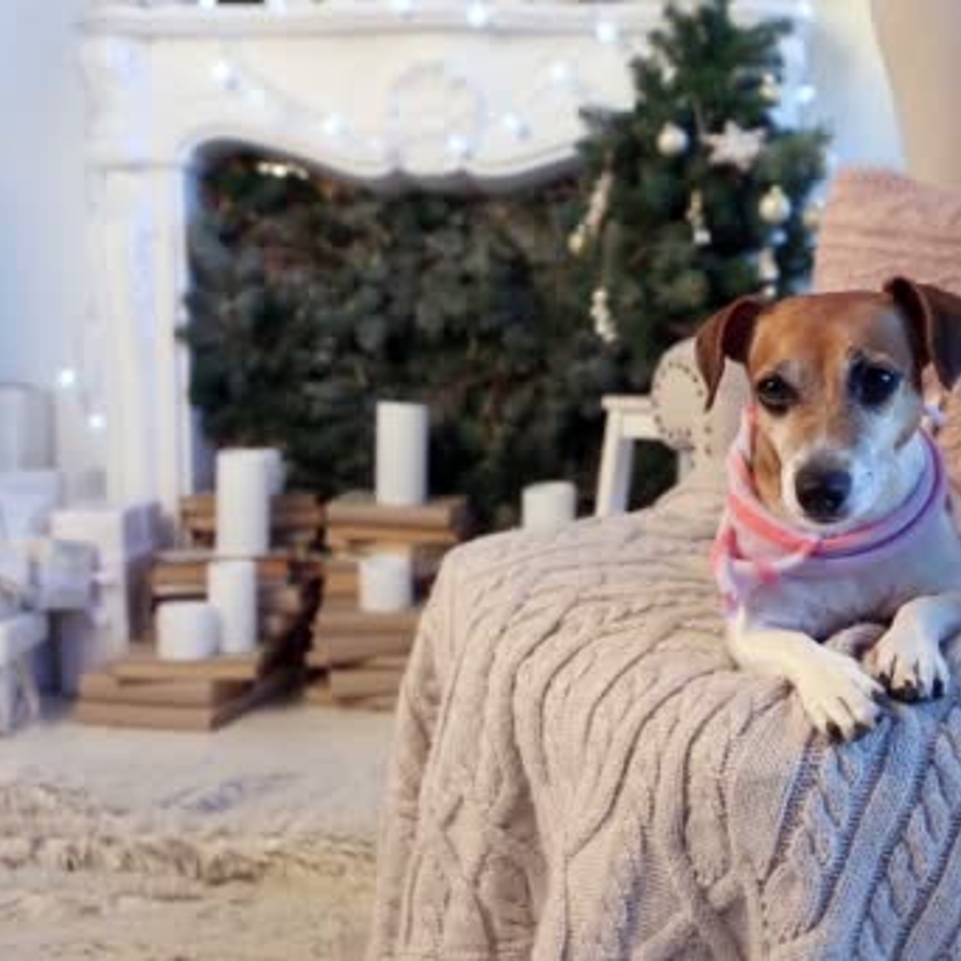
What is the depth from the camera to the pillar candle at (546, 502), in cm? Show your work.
Edge pixels: (520, 506), (578, 506)
Actual size across the line of sight ≈ 9.8 cm
Size in pixels = 578 − 520 = 58 px
Focal length ≈ 1460 px
Depth = focal length × actual size / size in pixels = 1460 × 9.8 / 58 = 246.7 cm
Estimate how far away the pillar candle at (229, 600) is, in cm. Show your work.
Edge pixels: (231, 557), (231, 655)
Actual size across the line of sight ≈ 16.4 cm
Size in pixels = 655 − 557 = 98 px
Depth = focal length × actual size / size in pixels = 1460 × 16.4 / 98 = 244.3 cm
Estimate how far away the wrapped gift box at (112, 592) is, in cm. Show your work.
Edge pixels: (73, 506), (73, 696)
Actual size across the line of sight ≈ 33.1 cm
Size in pixels = 696 − 506 = 190 px
Depth = focal length × actual size / size in pixels = 1460 × 33.1 / 190 = 254.3 cm
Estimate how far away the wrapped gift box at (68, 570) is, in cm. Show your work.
Edge pixels: (64, 538), (64, 611)
Actual size across the line of sight ≈ 12.1 cm
Size in pixels = 611 − 538 = 73 px
Depth = focal length × actual size / size in pixels = 1460 × 12.1 / 73 = 242.0 cm
